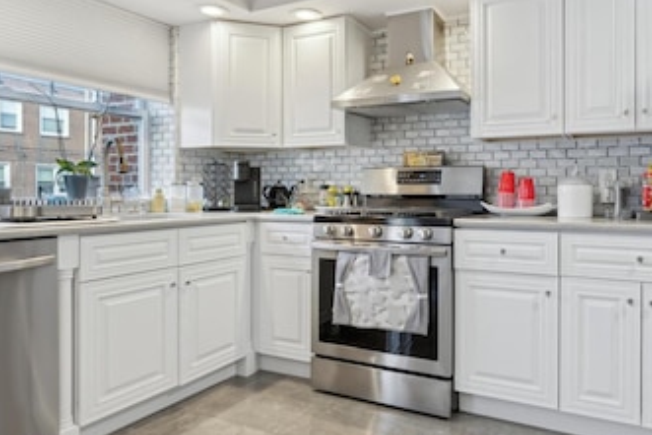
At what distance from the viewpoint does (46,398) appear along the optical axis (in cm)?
224

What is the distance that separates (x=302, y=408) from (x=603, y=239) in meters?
1.73

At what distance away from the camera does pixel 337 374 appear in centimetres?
292

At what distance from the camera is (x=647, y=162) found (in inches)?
102

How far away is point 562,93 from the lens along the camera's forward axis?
251cm

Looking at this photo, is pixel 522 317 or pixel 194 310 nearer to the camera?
pixel 522 317

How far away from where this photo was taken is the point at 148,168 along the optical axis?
393 cm

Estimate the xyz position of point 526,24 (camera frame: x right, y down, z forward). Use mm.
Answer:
(1093, -1044, 2589)

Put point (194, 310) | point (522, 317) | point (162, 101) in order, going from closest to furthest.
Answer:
1. point (522, 317)
2. point (194, 310)
3. point (162, 101)

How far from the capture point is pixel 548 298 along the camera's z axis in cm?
230

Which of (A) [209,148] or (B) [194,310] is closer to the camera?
(B) [194,310]

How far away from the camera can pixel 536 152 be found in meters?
2.93

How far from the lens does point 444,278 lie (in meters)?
2.57

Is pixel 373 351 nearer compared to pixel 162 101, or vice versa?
pixel 373 351

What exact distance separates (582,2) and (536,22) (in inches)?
9.4

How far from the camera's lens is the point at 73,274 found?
7.64 ft

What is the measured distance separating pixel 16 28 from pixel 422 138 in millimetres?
2402

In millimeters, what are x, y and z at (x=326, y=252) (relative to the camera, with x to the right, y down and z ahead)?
(21, 196, 2959)

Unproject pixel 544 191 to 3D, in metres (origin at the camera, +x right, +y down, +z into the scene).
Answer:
(1.33, -0.16, 2.92)

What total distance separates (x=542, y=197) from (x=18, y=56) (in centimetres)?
304

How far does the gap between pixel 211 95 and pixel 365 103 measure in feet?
3.63

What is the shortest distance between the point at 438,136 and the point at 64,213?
2196mm

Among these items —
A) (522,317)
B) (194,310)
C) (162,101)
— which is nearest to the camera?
(522,317)
